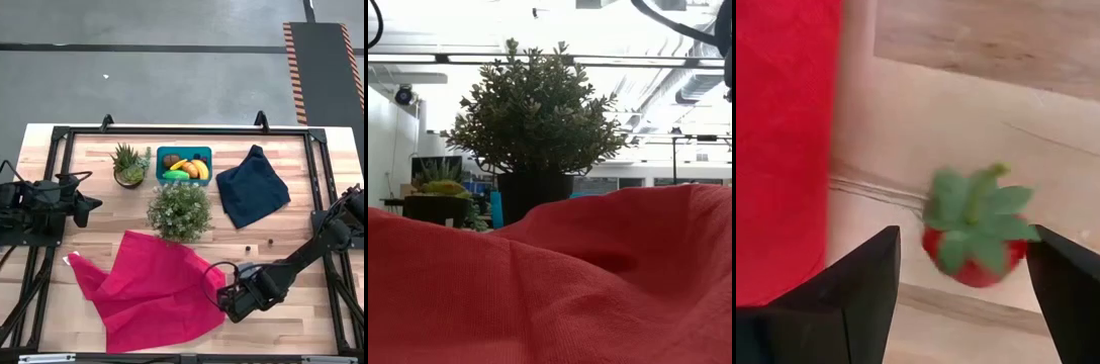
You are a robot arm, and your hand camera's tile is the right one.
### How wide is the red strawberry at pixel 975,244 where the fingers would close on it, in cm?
3.6 cm

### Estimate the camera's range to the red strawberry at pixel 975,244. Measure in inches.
4.1 in

